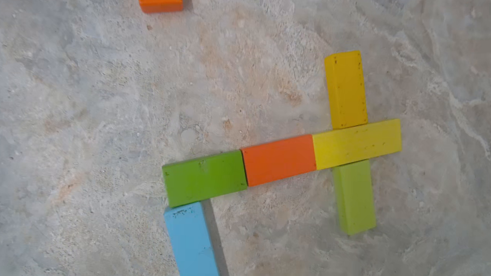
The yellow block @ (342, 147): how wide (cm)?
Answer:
2.9 centimeters
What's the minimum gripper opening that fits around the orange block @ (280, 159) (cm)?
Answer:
3.0 centimeters
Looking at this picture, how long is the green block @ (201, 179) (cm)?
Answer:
6.1 centimeters
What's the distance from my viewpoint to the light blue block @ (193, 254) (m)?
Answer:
0.204 meters
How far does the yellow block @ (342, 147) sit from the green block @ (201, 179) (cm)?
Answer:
12.5 centimeters
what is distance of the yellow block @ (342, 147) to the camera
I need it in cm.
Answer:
23.2 centimeters
